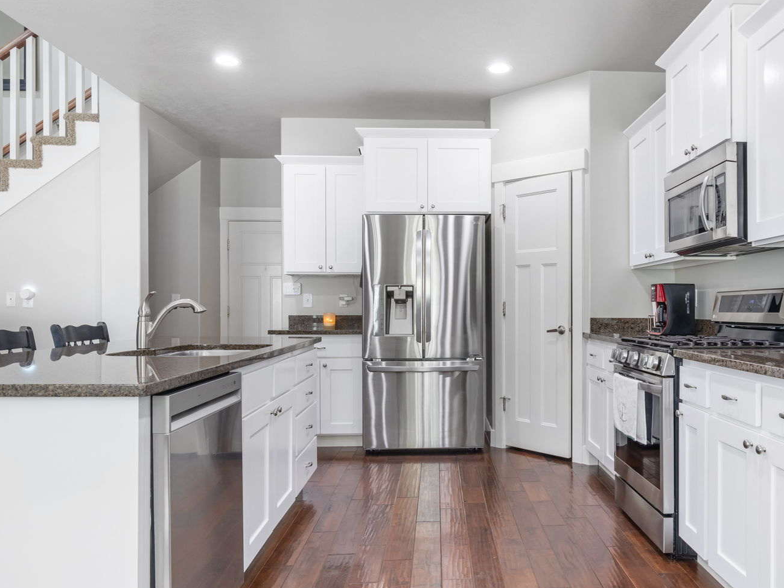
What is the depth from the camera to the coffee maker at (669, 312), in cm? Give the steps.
Opposite edges: (672, 283), (672, 335)
Real size parallel to the image plane ≈ 30.2 cm
Apparent size = 335 - 283 = 52 px
Focal length ≈ 610 px
Depth = focal length * real size / apparent size = 610 * 30.2 / 52 = 354.3 cm
